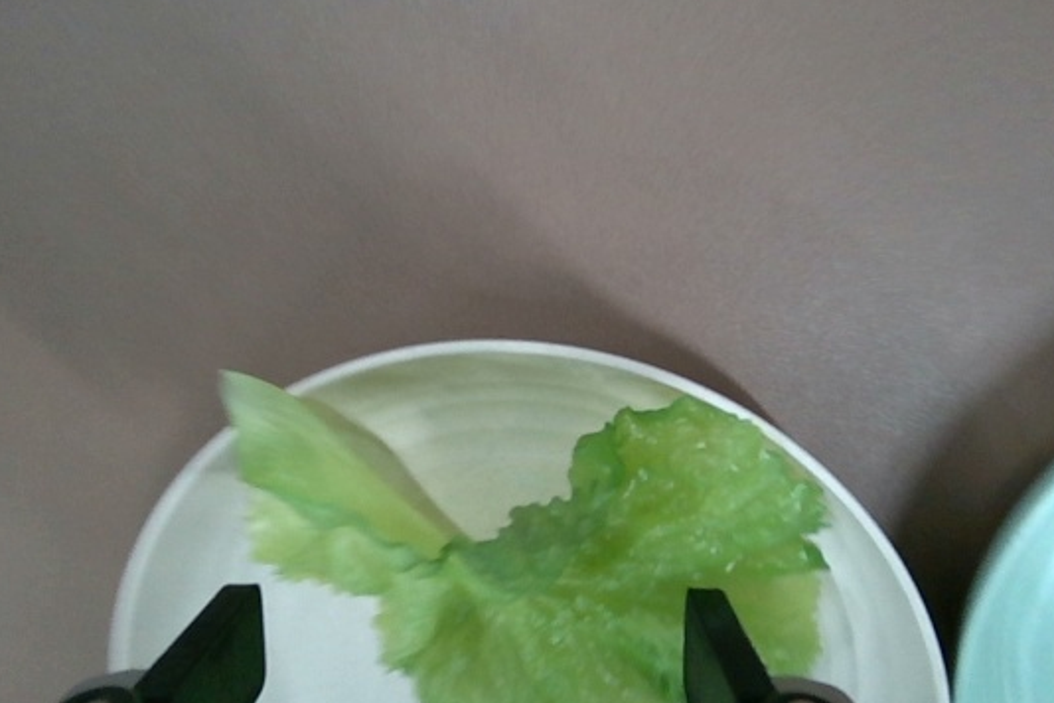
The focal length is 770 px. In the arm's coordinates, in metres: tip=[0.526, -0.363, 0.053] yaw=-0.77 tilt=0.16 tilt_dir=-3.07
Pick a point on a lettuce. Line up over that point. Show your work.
Lettuce: at (597, 593)
Going straight down, the gripper lands at: (482, 605)
Error right in the image: about 0.027 m
Error up in the image: about 0.008 m
Image right, in the arm's axes = (cos(yaw), sin(yaw)) = (cos(-0.77), sin(-0.77)) = (0.718, -0.696)
Image up, in the arm's axes = (-sin(yaw), cos(yaw)) = (0.696, 0.718)
Move = error right * image right + error up * image up = 0.027 * (0.718, -0.696) + 0.008 * (0.696, 0.718) = (0.025, -0.013) m
Target = tip + move = (0.526, -0.363) + (0.025, -0.013) = (0.551, -0.376) m
Length of the move = sqrt(0.025^2 + (-0.013)^2) = 0.028 m
Lined up before the move (within 0.02 m)? 0.028 >= 0.02, so no
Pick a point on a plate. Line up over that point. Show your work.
Plate: at (476, 397)
Going straight down, the gripper lands at: (482, 605)
Error right in the image: about -0.004 m
Error up in the image: about 0.042 m
Image right, in the arm's axes = (cos(yaw), sin(yaw)) = (cos(-0.77), sin(-0.77)) = (0.718, -0.696)
Image up, in the arm's axes = (-sin(yaw), cos(yaw)) = (0.696, 0.718)
Move = error right * image right + error up * image up = -0.004 * (0.718, -0.696) + 0.042 * (0.696, 0.718) = (0.026, 0.033) m
Target = tip + move = (0.526, -0.363) + (0.026, 0.033) = (0.552, -0.330) m
Length of the move = sqrt(0.026^2 + 0.033^2) = 0.042 m
Lined up before the move (within 0.02 m)? 0.042 >= 0.02, so no
